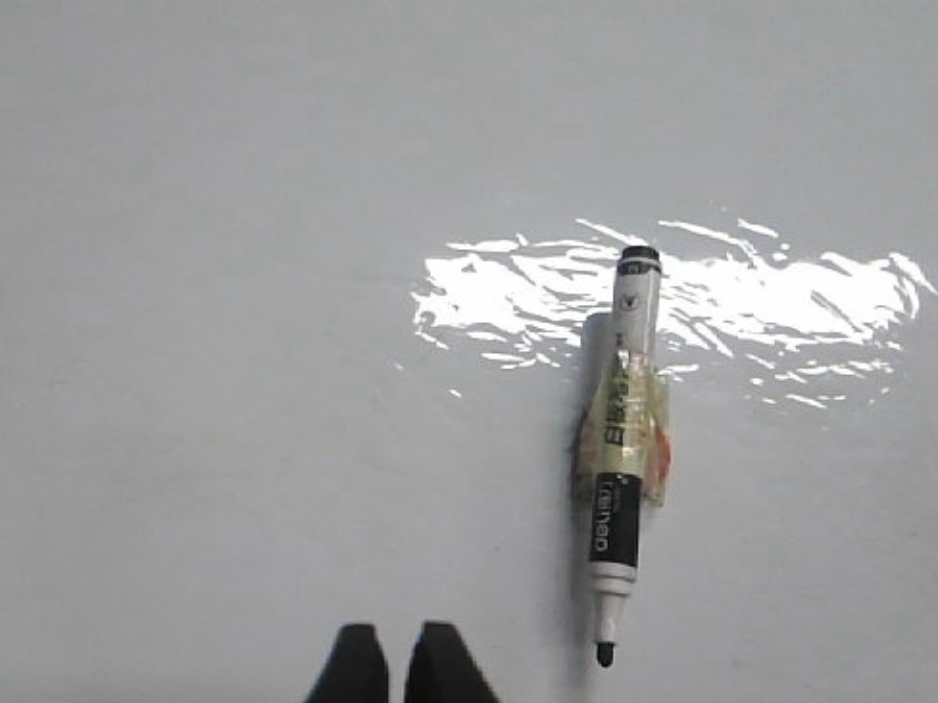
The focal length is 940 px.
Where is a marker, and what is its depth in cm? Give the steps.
Pixel: (619, 412)
Edges: (606, 667), (631, 247)
Size in the image = √((631 − 606)² + (667 − 247)²) = 421 px
Real size ≈ 13.5 cm
Distance = focal length × real size / size in the image = 940 × 13.5 / 421 = 30.1 cm
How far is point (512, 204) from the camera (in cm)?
34.7
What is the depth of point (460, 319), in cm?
33.0
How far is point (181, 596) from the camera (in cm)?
29.1
